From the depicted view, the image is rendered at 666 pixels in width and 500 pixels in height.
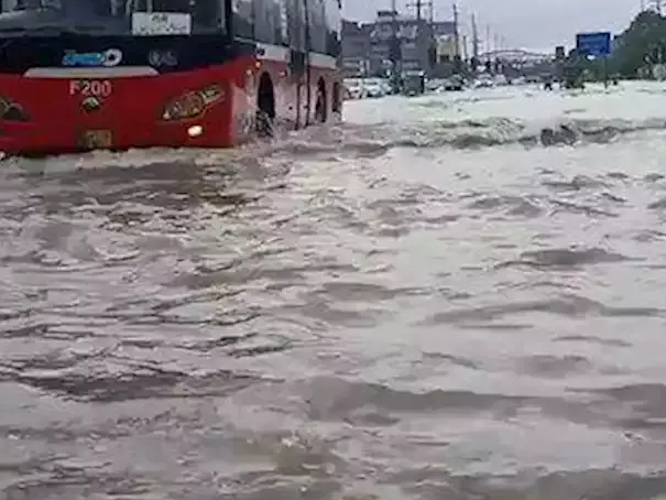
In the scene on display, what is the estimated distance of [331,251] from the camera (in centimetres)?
624

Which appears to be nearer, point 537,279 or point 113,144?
point 537,279

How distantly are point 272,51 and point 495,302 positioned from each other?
27.8 ft

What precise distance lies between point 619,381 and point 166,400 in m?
1.17

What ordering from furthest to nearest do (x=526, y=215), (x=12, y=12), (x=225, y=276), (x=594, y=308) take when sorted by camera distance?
1. (x=12, y=12)
2. (x=526, y=215)
3. (x=225, y=276)
4. (x=594, y=308)

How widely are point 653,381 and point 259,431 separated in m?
1.07

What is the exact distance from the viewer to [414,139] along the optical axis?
14.7 metres

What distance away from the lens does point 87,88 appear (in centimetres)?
1092

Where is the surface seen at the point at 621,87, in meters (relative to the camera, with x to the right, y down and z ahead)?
(11.92, -6.71, 59.42)

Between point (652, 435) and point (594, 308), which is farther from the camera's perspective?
point (594, 308)

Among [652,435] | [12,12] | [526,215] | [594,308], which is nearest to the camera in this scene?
[652,435]

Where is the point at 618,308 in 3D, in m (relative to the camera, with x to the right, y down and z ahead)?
(0.94, 0.20, 4.78)

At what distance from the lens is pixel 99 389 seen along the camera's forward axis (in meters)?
3.90

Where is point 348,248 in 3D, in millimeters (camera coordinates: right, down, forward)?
(68, -7, 6336)

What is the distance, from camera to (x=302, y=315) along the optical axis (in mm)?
4823

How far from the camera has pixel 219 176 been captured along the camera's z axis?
964 centimetres

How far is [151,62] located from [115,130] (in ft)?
2.01

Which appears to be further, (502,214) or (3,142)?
(3,142)

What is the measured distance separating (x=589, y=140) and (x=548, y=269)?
29.1ft

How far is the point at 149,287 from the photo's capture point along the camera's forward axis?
18.1 ft

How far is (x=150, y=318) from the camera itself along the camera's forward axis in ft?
16.0

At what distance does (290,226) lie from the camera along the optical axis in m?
7.16

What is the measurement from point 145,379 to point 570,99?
3210 centimetres
